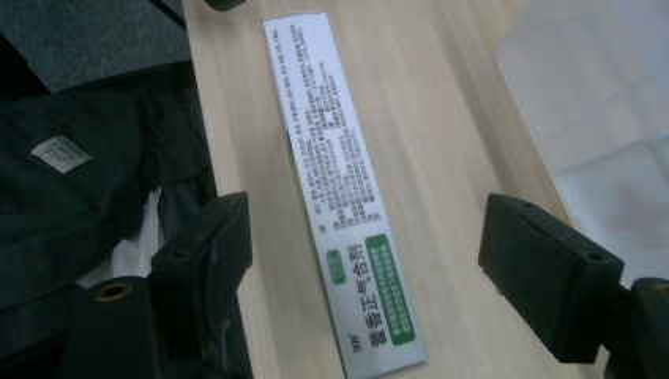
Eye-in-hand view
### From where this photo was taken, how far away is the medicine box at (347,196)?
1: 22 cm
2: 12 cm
2

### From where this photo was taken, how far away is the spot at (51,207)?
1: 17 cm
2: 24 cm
2

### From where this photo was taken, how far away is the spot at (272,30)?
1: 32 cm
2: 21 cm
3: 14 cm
3

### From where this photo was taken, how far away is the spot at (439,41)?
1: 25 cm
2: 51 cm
1

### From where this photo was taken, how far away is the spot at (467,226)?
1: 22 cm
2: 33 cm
1

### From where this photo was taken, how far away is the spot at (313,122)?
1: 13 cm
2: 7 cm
1

